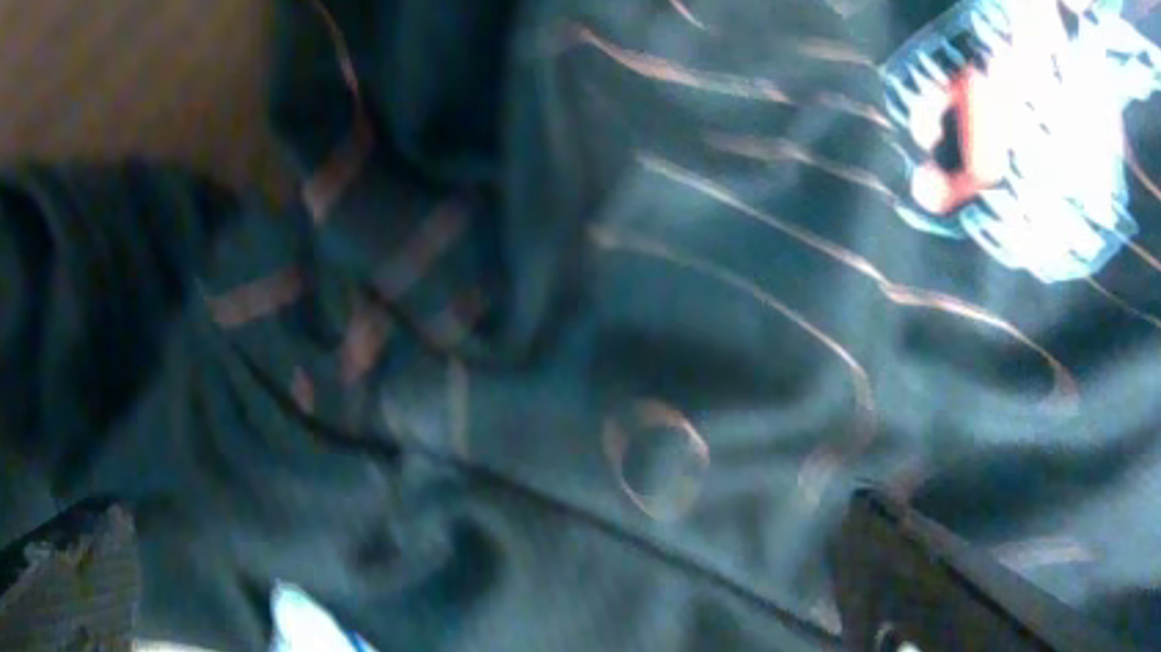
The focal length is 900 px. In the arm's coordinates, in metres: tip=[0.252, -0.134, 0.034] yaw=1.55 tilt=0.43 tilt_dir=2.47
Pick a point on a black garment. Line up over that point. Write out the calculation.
Black garment: pixel (504, 394)
Going straight down, the gripper lands at: (409, 448)
Gap right in the image ≈ 0.014 m
Gap up in the image ≈ 0.007 m
Image right, in the arm's axes = (cos(yaw), sin(yaw)) = (cos(1.55), sin(1.55)) = (0.021, 1.000)
Image up, in the arm's axes = (-sin(yaw), cos(yaw)) = (-1.000, 0.021)
Move = gap right * image right + gap up * image up = 0.014 * (0.021, 1.000) + 0.007 * (-1.000, 0.021) = (-0.007, 0.014) m
New position = tip + move = (0.252, -0.134) + (-0.007, 0.014) = (0.245, -0.120) m
Distance to move = sqrt((-0.007)^2 + 0.014^2) = 0.016 m
Already lined up (within 0.02 m)? 0.016 < 0.02, so yes
